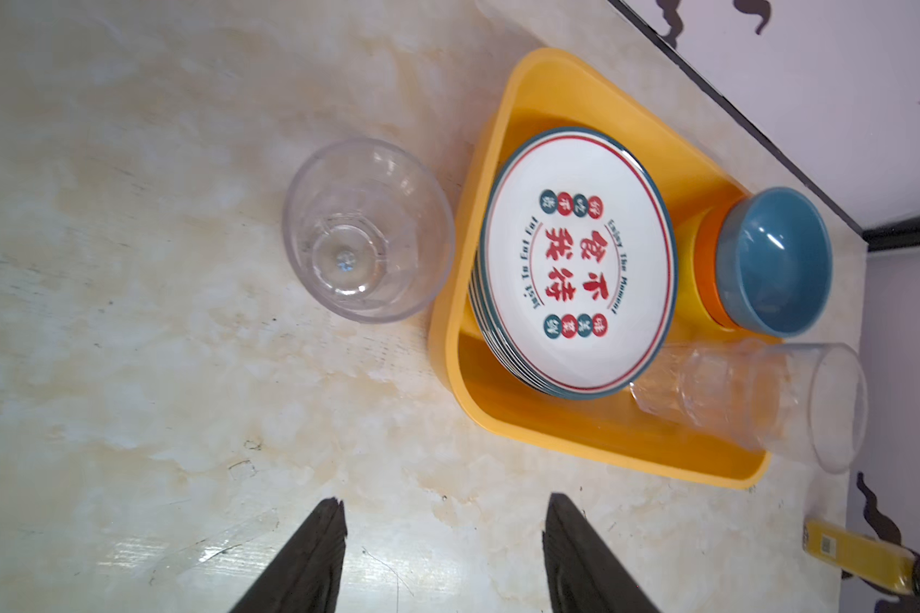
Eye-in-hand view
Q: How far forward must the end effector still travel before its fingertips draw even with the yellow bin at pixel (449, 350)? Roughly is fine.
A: 5in.
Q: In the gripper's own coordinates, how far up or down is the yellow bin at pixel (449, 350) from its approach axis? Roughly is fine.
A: It's 1in down.
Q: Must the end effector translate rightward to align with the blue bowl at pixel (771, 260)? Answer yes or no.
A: yes
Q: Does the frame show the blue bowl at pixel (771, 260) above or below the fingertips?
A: The blue bowl at pixel (771, 260) appears above the fingertips in the frame.
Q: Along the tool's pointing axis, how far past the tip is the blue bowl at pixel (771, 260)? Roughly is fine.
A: About 10in along the axis.
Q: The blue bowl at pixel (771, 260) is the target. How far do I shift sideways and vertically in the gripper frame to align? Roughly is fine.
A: It's 12in right and 1in down.
